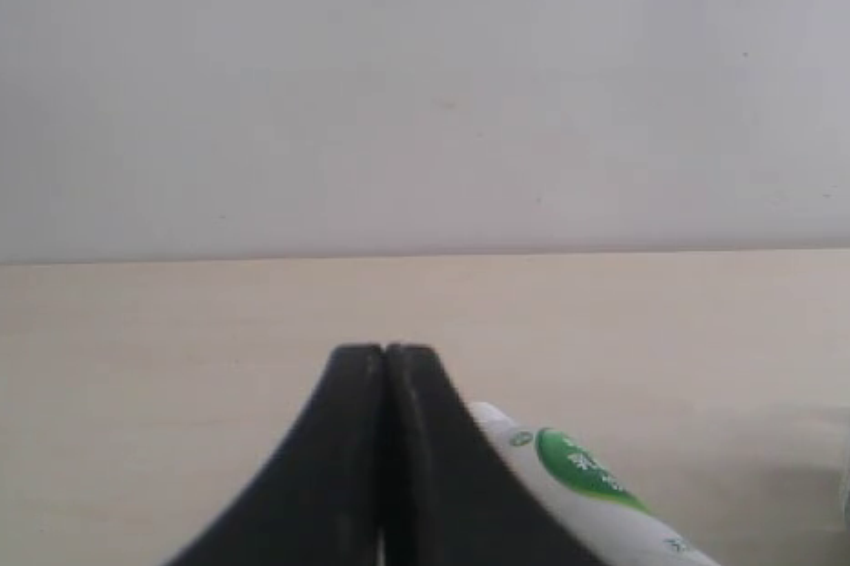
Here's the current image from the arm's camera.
Operator: How far must the jaws travel forward to reach the level of the bottle at pixel (574,486)? (Unit: meters)
Robot: 0.197 m
Operator: Give the two-axis move, ignoring depth, that centers the gripper on the bottle at pixel (574,486). (Unit: meters)
Robot: 0.076 m right; 0.176 m down
